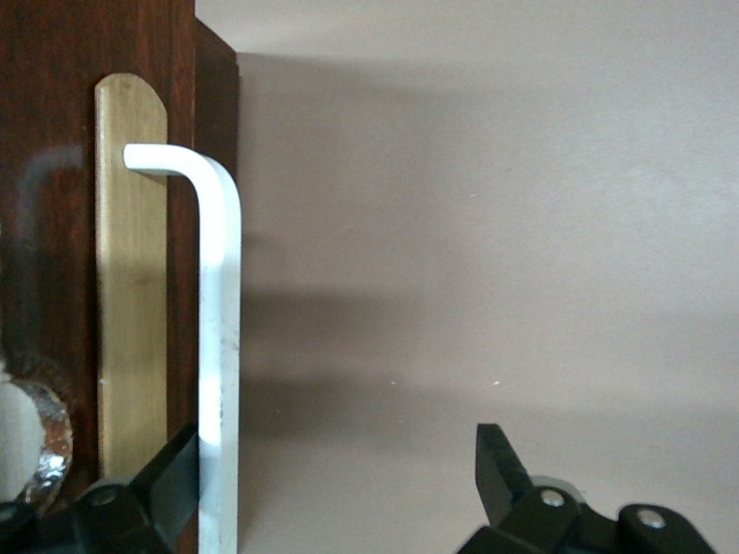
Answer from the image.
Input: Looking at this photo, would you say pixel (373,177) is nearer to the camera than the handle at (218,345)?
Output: nope
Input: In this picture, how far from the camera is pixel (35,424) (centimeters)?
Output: 12.5 cm
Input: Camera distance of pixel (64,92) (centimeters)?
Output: 12.6 cm
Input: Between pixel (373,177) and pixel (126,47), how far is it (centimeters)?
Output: 15.2 cm
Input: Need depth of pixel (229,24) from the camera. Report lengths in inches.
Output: 11.1 in
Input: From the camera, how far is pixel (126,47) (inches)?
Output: 5.6 in
